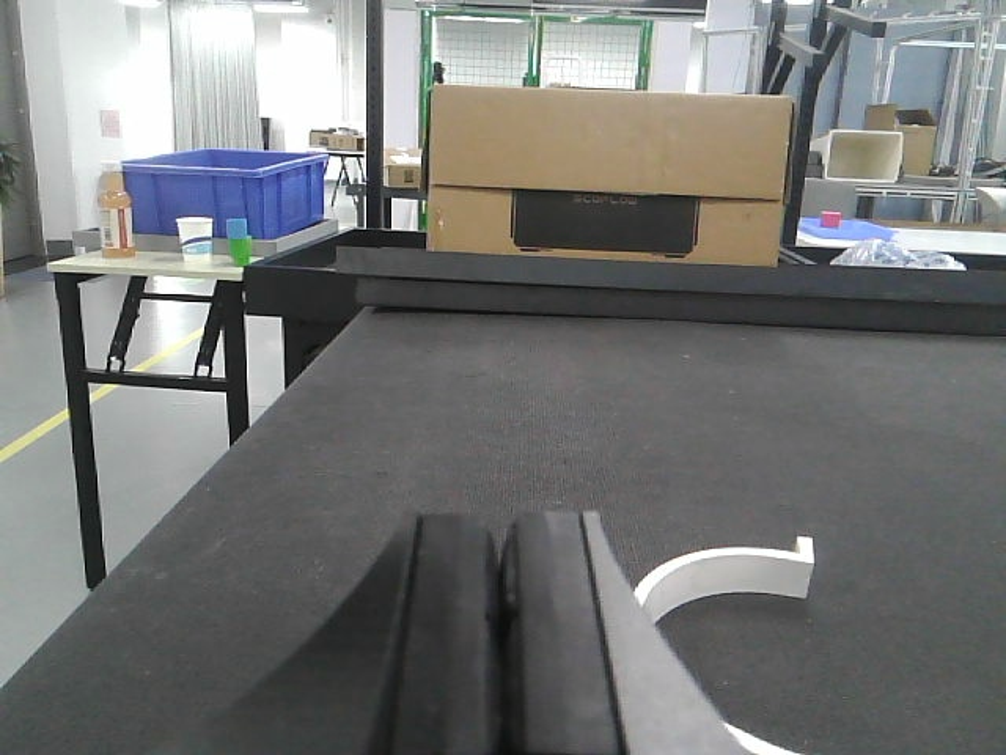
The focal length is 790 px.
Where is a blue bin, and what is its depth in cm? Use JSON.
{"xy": [274, 189], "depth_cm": 164.0}
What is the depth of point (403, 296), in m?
1.030
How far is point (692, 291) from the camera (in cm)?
101.3
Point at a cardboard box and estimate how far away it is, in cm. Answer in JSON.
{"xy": [651, 176], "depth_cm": 100.8}
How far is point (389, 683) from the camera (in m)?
0.076
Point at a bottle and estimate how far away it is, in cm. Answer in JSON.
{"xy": [113, 200], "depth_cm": 150.4}
